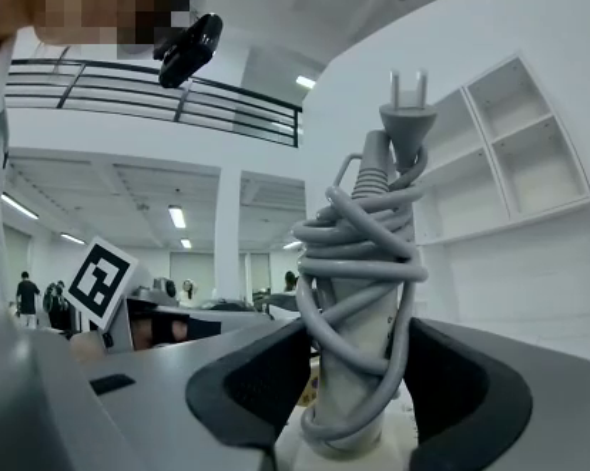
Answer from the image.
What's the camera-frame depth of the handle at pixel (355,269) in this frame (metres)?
0.088 metres
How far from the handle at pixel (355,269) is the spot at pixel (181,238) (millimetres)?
5946 millimetres
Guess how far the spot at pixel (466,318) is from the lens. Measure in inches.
31.3 inches
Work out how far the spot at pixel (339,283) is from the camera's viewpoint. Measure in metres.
0.096 metres
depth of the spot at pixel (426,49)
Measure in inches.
36.2 inches
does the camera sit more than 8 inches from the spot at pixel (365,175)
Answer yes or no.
no
